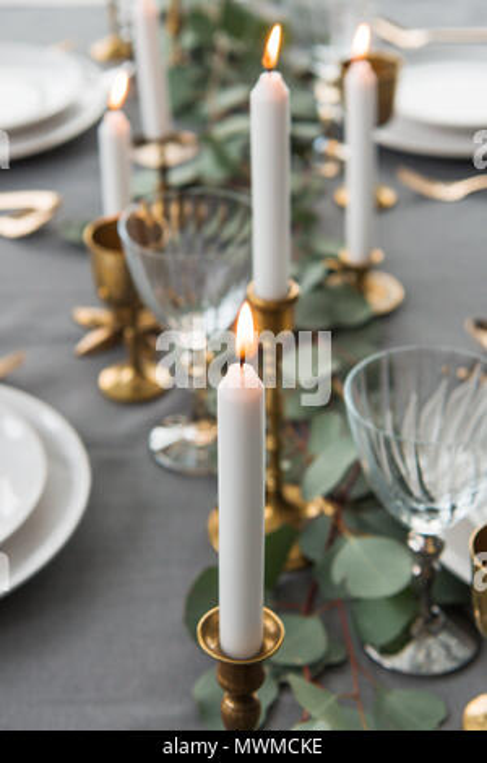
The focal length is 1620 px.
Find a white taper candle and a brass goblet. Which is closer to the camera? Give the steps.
White taper candle: at (241, 507), depth ~ 71.3 cm
Brass goblet: at (129, 314), depth ~ 104.7 cm
Comparison: 71.3 < 104.7
Answer: white taper candle
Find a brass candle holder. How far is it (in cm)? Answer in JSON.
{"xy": [276, 489], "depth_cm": 93.2}
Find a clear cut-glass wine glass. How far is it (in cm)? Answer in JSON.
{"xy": [190, 296], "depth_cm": 99.1}
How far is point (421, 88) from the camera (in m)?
1.386
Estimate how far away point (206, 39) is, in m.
1.464
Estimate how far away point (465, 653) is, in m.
0.855
